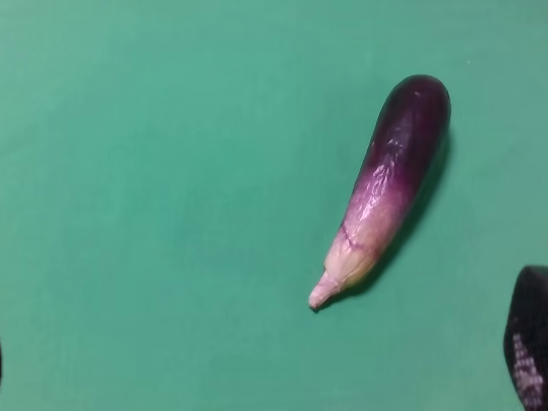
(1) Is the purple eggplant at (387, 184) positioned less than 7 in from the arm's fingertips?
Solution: No.
